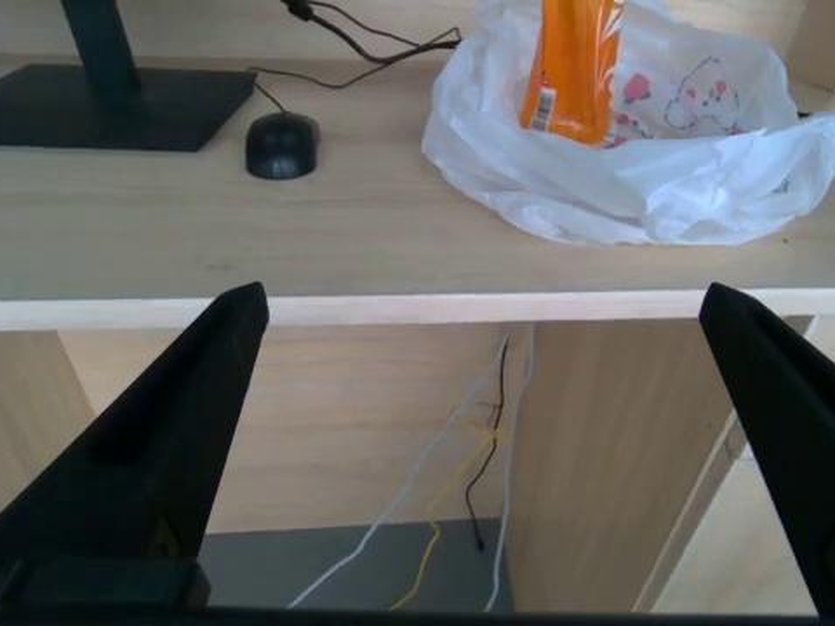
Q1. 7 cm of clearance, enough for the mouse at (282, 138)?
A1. Yes

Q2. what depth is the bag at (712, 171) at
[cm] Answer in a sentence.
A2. Its depth is about 25.9 cm.

